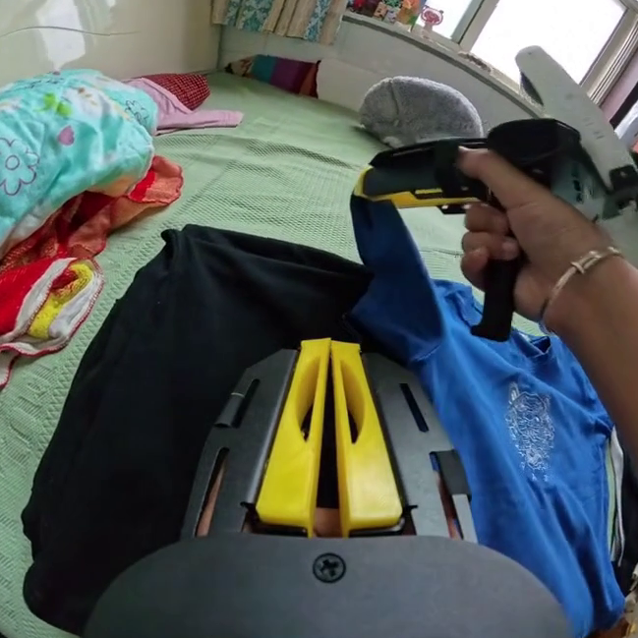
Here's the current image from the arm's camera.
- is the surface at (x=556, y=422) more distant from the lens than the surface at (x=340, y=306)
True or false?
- true
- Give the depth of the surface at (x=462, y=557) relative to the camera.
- 39 millimetres
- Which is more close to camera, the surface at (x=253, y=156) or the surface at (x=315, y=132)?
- the surface at (x=253, y=156)
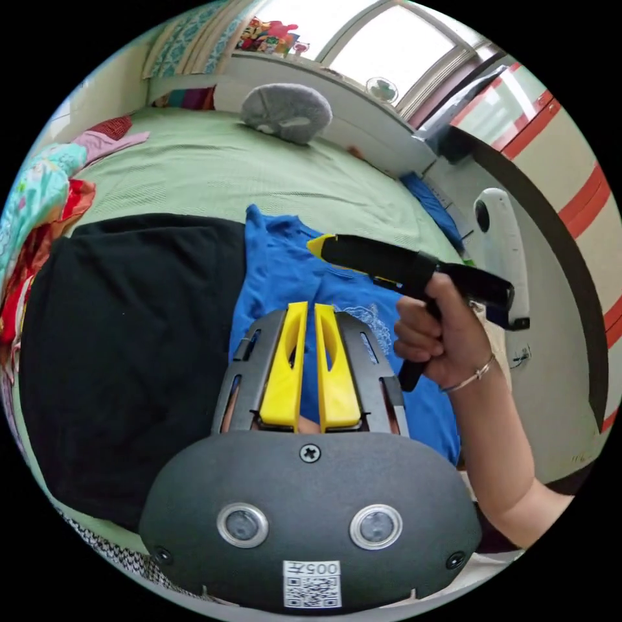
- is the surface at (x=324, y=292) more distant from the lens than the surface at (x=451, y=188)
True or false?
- false
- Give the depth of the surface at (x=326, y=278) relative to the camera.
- 374 millimetres
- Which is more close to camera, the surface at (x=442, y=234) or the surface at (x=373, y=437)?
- the surface at (x=373, y=437)
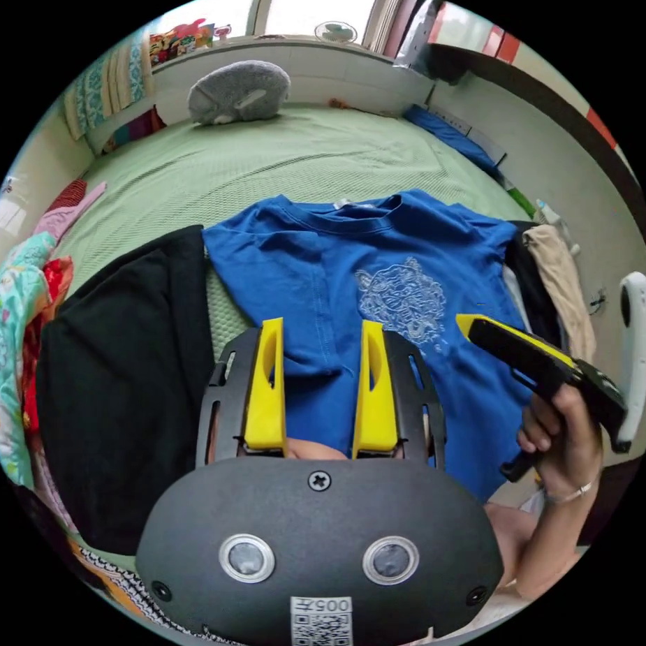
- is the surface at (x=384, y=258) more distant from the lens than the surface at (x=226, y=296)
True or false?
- true
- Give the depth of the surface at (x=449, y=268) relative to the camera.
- 316 millimetres
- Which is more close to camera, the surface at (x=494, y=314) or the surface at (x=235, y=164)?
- the surface at (x=494, y=314)
